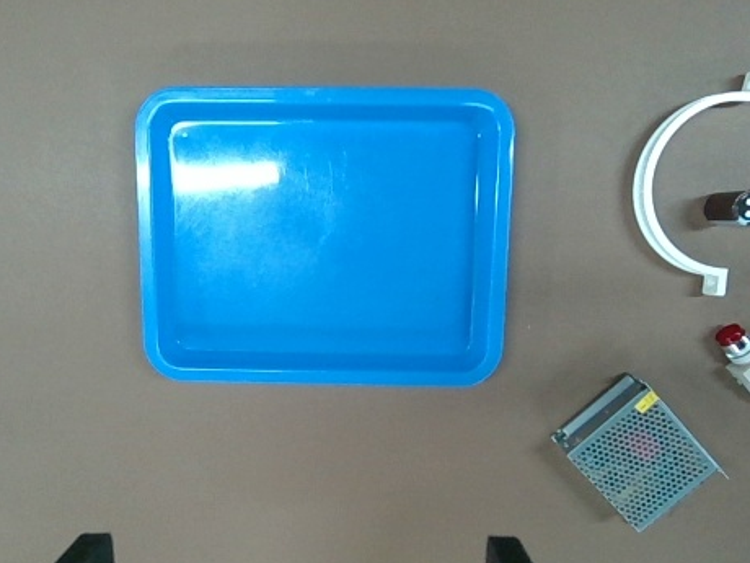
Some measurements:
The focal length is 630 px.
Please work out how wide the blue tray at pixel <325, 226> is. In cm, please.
Somewhere near 33.5 cm.
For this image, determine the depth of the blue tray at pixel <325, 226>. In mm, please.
Around 596 mm.
